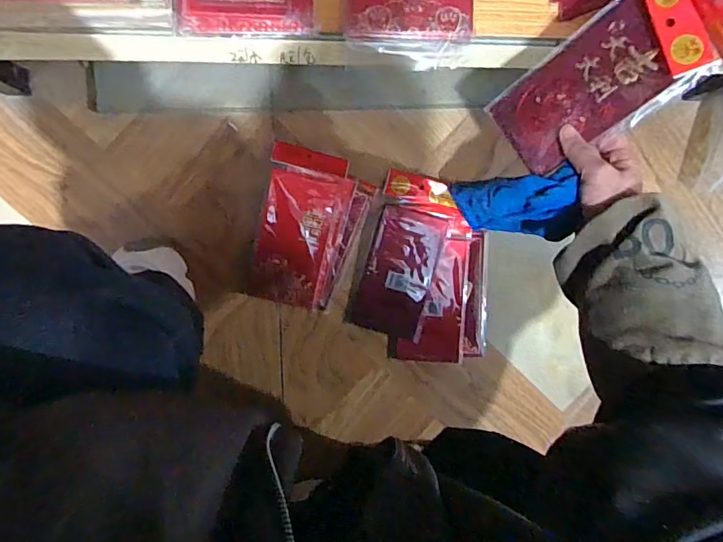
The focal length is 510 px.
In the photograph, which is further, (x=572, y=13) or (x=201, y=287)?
(x=201, y=287)

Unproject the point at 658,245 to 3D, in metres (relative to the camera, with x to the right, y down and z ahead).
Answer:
(0.235, -0.020, 0.399)

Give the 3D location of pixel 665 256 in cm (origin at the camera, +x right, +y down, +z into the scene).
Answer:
(23.7, -1.2, 39.5)

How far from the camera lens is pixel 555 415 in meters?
0.71

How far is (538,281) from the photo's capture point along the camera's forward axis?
26.73 inches

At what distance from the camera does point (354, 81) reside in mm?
653

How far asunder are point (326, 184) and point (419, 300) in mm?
194

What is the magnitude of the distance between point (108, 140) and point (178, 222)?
0.422 ft

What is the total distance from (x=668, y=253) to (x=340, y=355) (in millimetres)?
414

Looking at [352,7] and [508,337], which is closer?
[352,7]

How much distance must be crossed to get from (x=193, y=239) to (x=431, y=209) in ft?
1.02

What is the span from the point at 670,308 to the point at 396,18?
368 mm

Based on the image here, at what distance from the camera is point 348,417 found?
69.3 cm

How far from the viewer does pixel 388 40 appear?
0.52 metres

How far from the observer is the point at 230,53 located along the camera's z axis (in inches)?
21.54

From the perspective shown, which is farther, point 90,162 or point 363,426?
point 363,426

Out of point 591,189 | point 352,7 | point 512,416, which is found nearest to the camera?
point 591,189

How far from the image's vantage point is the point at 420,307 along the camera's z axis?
2.204 ft

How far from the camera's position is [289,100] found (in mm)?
651

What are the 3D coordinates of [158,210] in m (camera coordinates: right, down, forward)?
(-0.260, -0.078, 0.647)

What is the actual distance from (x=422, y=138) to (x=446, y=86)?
7.4cm

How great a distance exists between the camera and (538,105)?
0.49 metres

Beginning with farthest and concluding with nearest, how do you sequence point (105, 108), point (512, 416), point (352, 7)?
1. point (512, 416)
2. point (105, 108)
3. point (352, 7)
